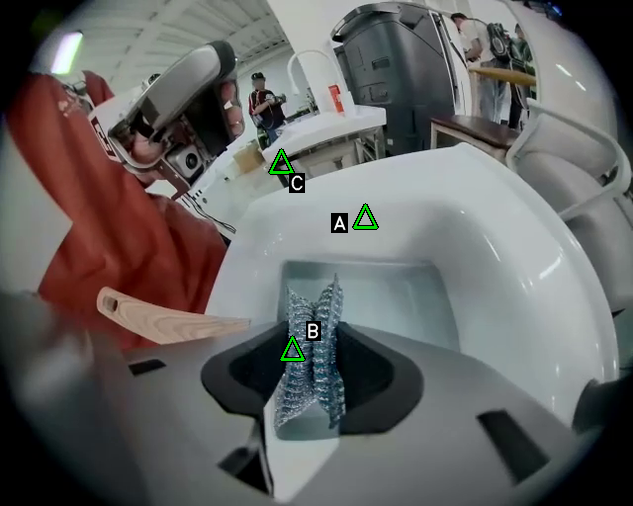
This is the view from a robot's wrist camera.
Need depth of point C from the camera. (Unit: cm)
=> 53.1 centimetres
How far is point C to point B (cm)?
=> 62.3 centimetres
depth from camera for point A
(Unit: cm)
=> 16.8 centimetres
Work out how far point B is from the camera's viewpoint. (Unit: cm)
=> 8.4 centimetres
